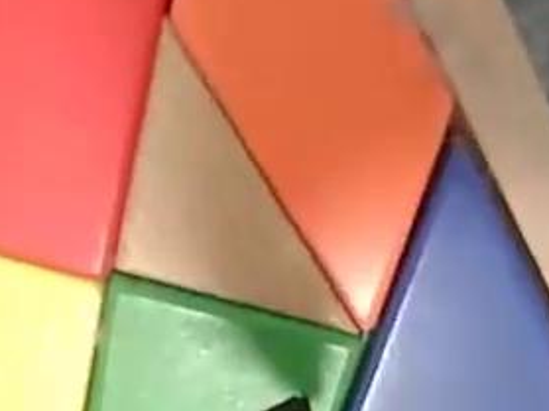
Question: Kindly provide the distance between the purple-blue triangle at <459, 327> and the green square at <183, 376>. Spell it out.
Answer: Forty-one millimetres.

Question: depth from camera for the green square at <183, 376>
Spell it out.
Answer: One hundred thirty-one millimetres.

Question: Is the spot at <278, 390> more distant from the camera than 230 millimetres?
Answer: Nope.

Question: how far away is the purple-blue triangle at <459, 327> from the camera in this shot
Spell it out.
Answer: One hundred twenty-six millimetres.

